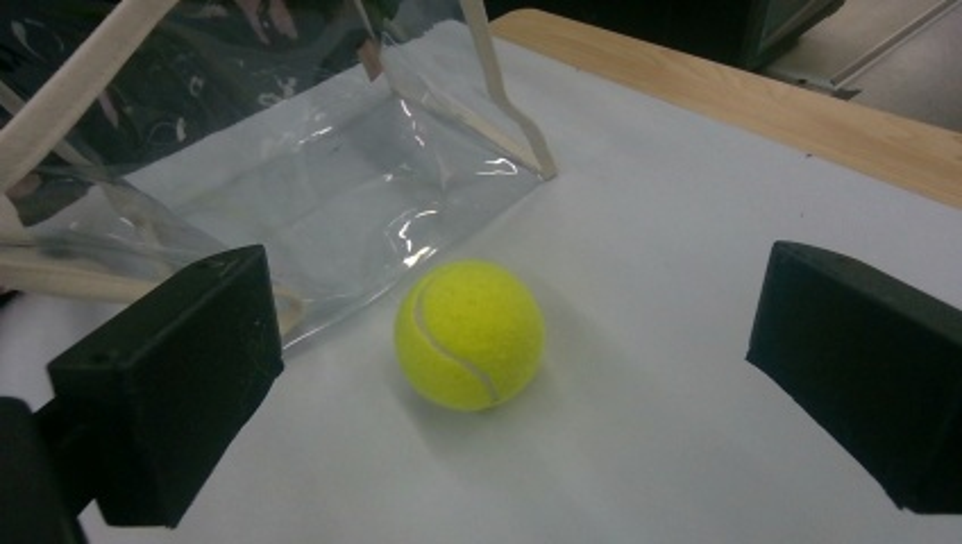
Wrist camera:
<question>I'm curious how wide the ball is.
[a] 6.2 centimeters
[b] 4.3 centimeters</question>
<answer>a</answer>
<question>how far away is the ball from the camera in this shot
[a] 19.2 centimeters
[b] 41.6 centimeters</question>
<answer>a</answer>
